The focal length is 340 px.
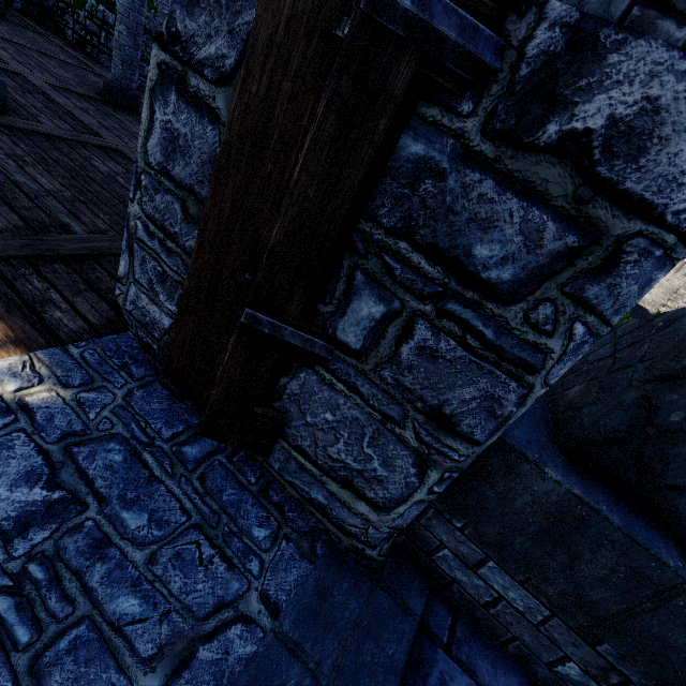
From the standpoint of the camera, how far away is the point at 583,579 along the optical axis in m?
1.60

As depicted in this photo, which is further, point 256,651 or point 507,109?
point 256,651

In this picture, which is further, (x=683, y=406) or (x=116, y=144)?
(x=116, y=144)

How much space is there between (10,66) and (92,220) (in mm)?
5738

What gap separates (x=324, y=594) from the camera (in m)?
1.69

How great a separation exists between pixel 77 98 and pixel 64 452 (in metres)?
8.26

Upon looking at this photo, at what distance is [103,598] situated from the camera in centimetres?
133

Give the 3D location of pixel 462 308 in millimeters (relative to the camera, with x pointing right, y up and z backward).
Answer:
(439, 128, -1259)

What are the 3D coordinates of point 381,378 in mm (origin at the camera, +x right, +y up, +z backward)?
(166, -157, -1498)

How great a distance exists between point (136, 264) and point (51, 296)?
0.87m

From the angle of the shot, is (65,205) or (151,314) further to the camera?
(65,205)

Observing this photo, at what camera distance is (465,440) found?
1.40 metres

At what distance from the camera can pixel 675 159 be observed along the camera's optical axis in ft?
2.96

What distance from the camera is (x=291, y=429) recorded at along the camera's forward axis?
184cm

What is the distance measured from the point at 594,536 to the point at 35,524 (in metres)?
2.39

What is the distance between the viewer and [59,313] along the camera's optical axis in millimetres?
2367

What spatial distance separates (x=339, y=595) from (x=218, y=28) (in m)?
2.67

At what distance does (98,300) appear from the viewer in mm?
2633

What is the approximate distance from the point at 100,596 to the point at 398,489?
4.16 feet

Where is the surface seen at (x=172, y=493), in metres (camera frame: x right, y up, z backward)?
(-0.87, -0.76, -1.74)

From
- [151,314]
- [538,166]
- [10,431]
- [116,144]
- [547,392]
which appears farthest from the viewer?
[116,144]

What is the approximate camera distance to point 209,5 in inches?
57.3

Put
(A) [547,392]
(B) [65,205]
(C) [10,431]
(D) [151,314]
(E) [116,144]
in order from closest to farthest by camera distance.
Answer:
(C) [10,431] < (D) [151,314] < (A) [547,392] < (B) [65,205] < (E) [116,144]
